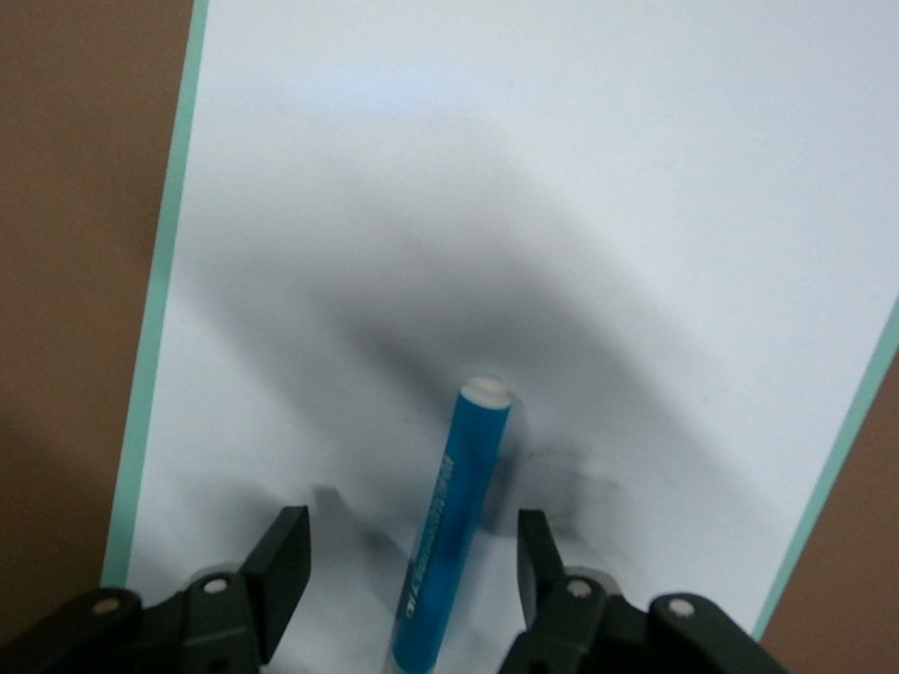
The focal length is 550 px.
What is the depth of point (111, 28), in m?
0.154
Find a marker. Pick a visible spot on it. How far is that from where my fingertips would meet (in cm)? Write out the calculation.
Where the fingertips would meet: pixel (417, 537), depth ~ 16.4 cm
Marker: pixel (447, 527), depth ~ 16.2 cm
Forward = object depth - fingertip depth = 16.2 - 16.4 = -0.2 cm
Right of the fingertips ~ 0.9 cm
Down from the fingertips ~ -0.4 cm
Straight-line distance = sqrt(forward**2 + right**2 + down**2) = sqrt((-0.2)**2 + 0.9**2 + (-0.4)**2) = 1.0 cm
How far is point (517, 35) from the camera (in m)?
0.147
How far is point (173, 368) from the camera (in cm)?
17.2
